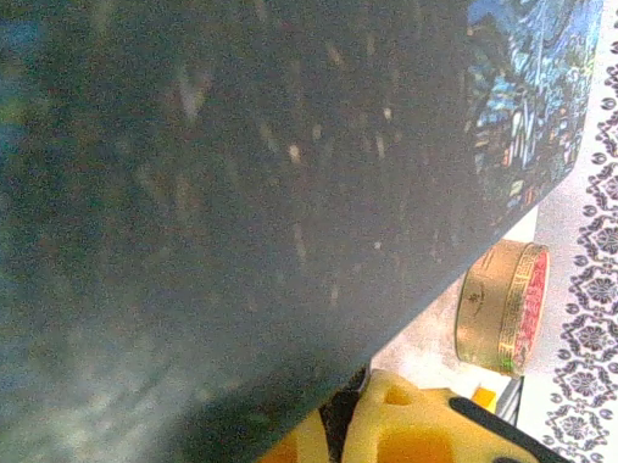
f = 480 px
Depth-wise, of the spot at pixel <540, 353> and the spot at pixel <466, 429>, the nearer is the spot at pixel <466, 429>.
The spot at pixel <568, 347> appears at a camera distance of 22.2 inches.
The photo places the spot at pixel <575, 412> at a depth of 22.4 inches.
